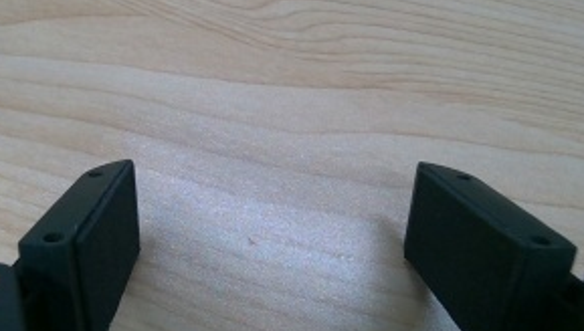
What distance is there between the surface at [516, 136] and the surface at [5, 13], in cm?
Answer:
16.1 cm
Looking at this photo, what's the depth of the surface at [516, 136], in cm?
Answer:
13.0 cm
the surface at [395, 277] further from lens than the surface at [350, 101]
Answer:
no
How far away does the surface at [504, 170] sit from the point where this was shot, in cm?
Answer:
12.4 cm
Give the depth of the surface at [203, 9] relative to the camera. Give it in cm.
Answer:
14.3 cm
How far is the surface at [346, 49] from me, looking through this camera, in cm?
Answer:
14.1 cm
